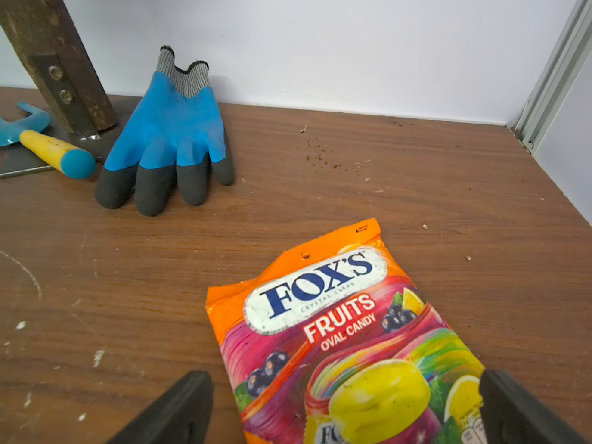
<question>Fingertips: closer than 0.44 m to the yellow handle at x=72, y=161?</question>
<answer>yep</answer>
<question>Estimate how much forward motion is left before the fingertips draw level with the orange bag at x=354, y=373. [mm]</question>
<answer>42 mm</answer>
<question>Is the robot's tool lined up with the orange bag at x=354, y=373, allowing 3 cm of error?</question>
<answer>nope</answer>
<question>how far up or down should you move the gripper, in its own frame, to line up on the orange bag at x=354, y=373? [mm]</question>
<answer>47 mm down</answer>
